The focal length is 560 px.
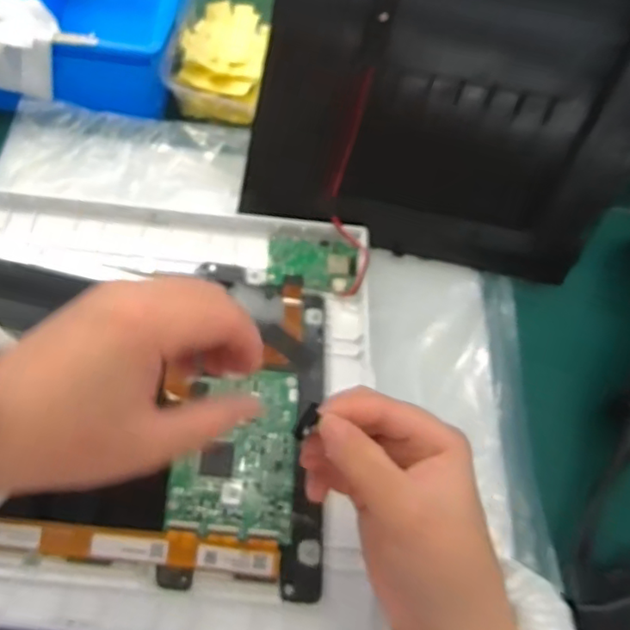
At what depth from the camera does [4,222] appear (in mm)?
370

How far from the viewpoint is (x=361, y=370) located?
0.37 m

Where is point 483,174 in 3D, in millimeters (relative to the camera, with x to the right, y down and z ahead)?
(109, -95, 382)

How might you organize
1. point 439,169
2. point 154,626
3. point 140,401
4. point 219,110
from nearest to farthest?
point 140,401 < point 154,626 < point 439,169 < point 219,110

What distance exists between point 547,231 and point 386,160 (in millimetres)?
126

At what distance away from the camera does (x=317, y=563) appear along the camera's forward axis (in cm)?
32.9

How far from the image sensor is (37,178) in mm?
386

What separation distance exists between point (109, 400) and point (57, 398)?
18 millimetres

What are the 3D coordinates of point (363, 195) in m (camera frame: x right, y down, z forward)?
(0.032, -0.084, 0.389)

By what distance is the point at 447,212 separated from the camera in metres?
0.40

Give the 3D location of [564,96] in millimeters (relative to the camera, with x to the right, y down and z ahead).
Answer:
(149, -134, 348)

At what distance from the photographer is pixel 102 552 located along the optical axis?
0.31m

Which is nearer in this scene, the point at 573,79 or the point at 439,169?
the point at 573,79

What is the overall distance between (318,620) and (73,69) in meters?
0.39

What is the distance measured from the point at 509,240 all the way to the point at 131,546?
1.020 ft

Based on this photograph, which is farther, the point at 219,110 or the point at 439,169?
the point at 219,110

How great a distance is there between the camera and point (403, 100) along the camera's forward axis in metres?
0.34

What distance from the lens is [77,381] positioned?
0.587 feet

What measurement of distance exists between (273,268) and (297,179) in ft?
0.21

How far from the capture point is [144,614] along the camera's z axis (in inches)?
12.13

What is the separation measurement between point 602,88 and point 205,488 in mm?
329

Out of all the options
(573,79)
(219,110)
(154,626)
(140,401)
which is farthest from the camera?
(219,110)

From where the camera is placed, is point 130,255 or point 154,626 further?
point 130,255
